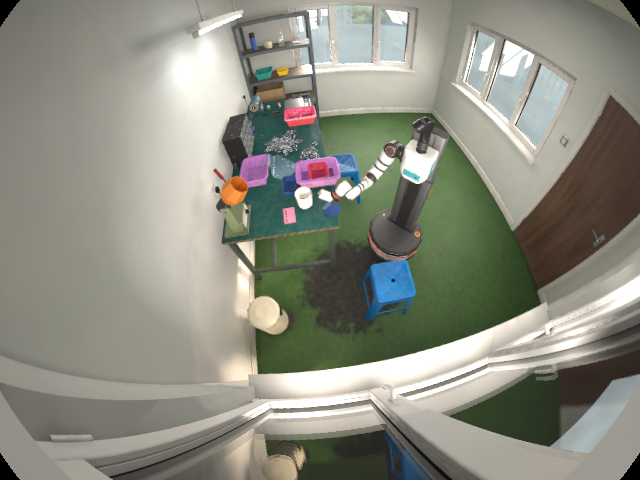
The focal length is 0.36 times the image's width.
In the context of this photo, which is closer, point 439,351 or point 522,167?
point 439,351

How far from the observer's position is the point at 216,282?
53.51 inches

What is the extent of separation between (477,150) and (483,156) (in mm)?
152

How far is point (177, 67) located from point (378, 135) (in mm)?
2826

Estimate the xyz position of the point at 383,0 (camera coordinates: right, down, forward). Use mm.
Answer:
(837, -3158, 1791)

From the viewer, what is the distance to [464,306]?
1.808 metres

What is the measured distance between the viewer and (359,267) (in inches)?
82.96

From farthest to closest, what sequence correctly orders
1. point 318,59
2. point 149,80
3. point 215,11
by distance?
1. point 318,59
2. point 215,11
3. point 149,80

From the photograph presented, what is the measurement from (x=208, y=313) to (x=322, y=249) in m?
1.288

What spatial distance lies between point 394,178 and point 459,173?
98.8cm

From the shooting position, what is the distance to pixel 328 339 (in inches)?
70.90

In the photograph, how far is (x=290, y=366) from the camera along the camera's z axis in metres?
1.703

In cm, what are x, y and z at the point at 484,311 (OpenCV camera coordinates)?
(157.1, 68.3, 175.2)

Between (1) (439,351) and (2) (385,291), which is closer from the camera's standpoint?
(1) (439,351)

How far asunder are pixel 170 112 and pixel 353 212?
1.932 m

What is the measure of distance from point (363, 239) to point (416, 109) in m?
2.870

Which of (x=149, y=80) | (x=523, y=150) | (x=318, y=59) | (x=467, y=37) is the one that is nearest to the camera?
(x=149, y=80)

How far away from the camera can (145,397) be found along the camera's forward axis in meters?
0.332

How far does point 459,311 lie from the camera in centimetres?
179.2

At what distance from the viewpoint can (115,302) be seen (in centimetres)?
53.3

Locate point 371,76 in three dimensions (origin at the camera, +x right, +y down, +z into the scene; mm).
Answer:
(789, -2506, 2878)

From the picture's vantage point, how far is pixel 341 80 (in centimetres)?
292.5

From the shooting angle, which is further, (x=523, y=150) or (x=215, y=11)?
(x=523, y=150)
